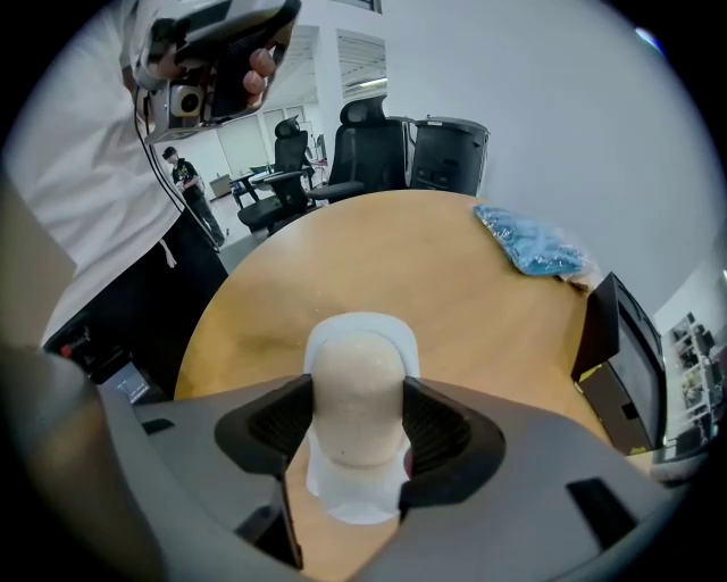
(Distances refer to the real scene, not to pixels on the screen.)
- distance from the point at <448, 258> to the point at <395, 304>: 0.143 metres
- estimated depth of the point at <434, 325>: 0.198 metres
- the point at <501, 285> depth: 0.237 metres
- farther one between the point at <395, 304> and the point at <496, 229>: the point at <496, 229>
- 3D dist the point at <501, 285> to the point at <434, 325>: 0.154 metres
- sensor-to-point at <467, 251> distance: 0.293 metres
